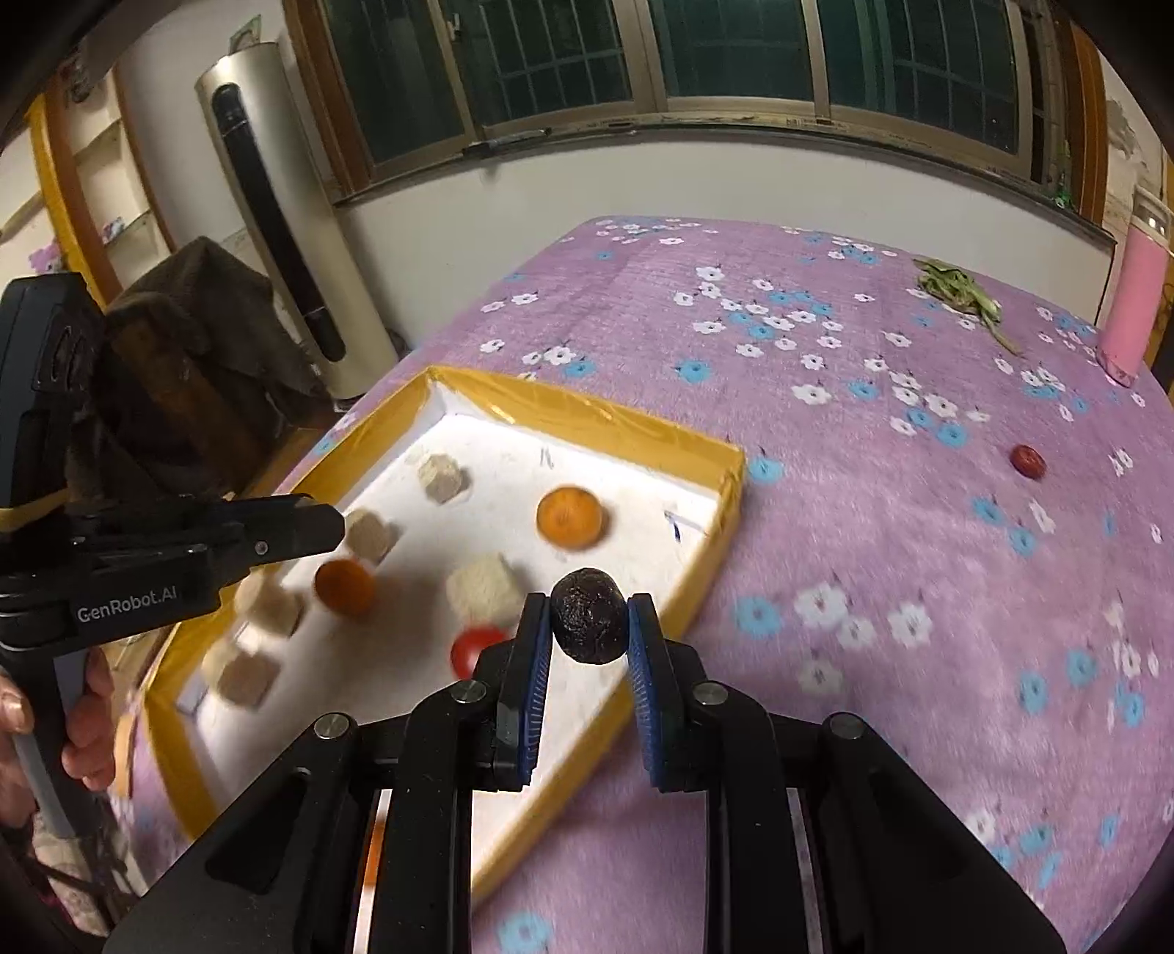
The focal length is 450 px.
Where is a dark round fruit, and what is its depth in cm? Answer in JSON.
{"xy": [588, 607], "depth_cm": 11.3}
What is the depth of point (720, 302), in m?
0.358
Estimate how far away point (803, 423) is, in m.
0.248
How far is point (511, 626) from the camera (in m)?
0.189
